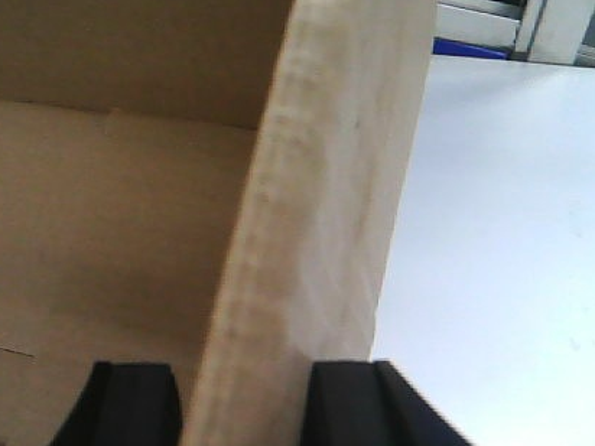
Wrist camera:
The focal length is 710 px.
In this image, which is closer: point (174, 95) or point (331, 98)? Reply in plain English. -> That's point (331, 98).
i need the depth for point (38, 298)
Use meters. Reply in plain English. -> 0.34 metres.
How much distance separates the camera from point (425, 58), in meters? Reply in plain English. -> Depth: 0.22 metres.
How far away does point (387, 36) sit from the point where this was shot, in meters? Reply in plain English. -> The camera is 0.13 metres from point (387, 36).
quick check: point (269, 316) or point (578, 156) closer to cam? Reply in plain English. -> Closer: point (269, 316)
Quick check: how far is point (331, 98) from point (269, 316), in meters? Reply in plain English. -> roughly 0.03 metres
